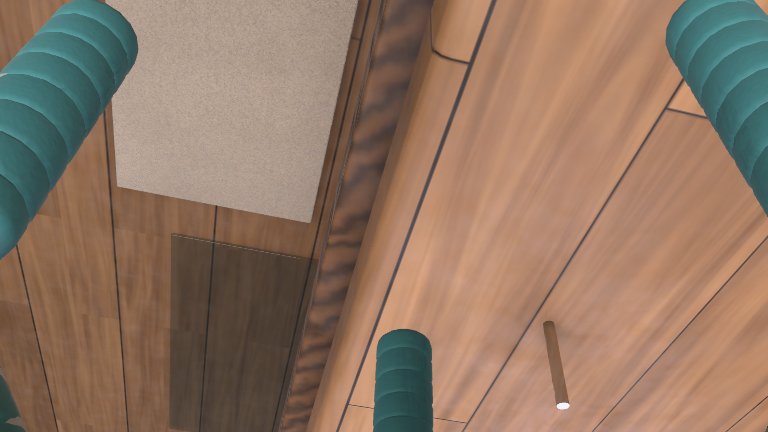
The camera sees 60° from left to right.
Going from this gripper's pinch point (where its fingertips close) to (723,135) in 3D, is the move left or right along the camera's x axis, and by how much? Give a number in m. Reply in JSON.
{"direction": "right", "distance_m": 0.042}

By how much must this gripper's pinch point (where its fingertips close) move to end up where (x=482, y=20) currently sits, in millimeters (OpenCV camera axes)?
(54, -104, 257)

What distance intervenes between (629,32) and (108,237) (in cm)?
147.8

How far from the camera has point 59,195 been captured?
1521 millimetres

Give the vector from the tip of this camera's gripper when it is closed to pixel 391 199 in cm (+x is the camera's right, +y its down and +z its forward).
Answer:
(0.2, -0.2, 36.0)

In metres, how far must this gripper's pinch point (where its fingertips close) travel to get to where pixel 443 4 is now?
0.293

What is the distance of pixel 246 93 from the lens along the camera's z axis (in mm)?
1295

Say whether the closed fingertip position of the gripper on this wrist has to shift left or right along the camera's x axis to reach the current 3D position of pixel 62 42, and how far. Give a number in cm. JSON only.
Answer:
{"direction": "left", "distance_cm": 5.0}

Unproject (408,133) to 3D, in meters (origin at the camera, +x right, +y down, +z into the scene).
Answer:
(0.017, -0.056, 0.451)

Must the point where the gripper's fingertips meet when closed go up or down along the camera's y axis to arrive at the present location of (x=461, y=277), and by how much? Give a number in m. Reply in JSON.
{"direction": "down", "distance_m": 0.061}

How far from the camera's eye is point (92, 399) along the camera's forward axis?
2.130m

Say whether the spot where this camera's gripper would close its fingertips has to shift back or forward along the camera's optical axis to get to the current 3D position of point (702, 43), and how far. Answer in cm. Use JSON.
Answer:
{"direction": "back", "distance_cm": 3.4}

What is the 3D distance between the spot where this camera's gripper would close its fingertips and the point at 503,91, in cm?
30.6

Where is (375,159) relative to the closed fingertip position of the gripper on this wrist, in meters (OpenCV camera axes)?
(-0.010, -0.037, 0.419)

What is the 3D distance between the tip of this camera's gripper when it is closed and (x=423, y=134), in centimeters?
31.8

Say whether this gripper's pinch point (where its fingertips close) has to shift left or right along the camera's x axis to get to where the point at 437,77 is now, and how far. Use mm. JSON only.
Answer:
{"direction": "right", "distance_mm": 30}

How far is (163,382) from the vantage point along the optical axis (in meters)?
2.044

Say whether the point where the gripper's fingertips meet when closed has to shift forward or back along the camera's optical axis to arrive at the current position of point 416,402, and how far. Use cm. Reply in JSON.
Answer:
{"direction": "forward", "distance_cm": 2.0}

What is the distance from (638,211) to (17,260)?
1.644 meters

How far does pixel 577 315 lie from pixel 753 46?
505 millimetres
